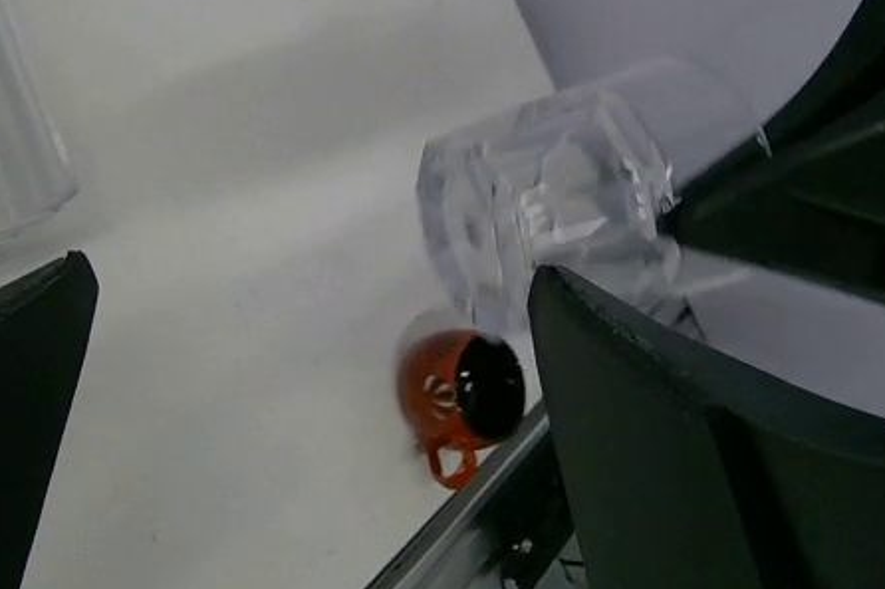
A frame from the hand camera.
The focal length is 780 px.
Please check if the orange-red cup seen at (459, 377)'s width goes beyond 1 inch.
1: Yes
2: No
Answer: 1
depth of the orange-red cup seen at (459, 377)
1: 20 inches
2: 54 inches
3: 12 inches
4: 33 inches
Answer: 1
